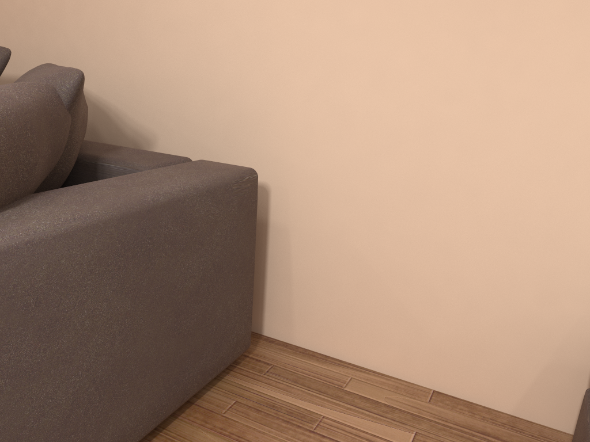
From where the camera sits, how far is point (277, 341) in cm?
212

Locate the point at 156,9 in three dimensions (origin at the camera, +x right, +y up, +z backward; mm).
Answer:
(-551, 841, -2031)

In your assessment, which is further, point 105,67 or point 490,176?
point 105,67

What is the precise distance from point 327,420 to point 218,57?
137cm

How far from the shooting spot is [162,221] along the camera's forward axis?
133cm

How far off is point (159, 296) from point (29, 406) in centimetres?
41

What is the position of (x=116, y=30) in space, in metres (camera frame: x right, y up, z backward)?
(-0.75, 0.80, -2.15)

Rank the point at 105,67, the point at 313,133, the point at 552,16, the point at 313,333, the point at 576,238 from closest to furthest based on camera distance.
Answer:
the point at 552,16, the point at 576,238, the point at 313,133, the point at 313,333, the point at 105,67

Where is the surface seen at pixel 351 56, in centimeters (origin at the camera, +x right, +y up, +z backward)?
(19, 55, -172)

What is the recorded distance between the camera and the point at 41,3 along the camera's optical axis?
230 cm

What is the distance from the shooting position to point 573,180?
1.51 meters

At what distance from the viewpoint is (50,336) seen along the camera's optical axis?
107 centimetres

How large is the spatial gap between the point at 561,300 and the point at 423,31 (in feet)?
3.10

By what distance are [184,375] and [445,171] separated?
1.05 meters

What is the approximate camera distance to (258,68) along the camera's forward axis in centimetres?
189

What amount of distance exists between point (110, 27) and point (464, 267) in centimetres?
172

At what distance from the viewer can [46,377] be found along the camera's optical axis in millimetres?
1085

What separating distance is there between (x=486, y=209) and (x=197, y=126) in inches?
45.4

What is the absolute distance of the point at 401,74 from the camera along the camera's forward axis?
1.66m

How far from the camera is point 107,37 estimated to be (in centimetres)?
218

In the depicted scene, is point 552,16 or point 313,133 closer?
point 552,16

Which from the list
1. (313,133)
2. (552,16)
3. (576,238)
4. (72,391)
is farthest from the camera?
(313,133)

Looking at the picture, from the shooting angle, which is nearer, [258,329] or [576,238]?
[576,238]
